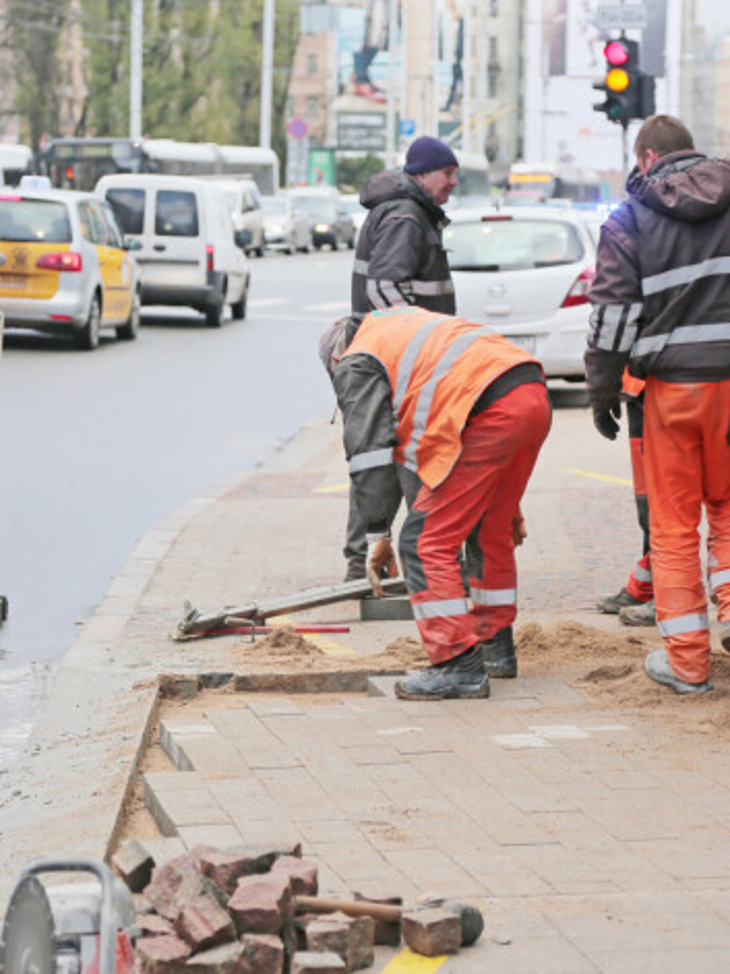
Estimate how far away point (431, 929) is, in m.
4.89
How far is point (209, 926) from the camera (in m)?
4.75
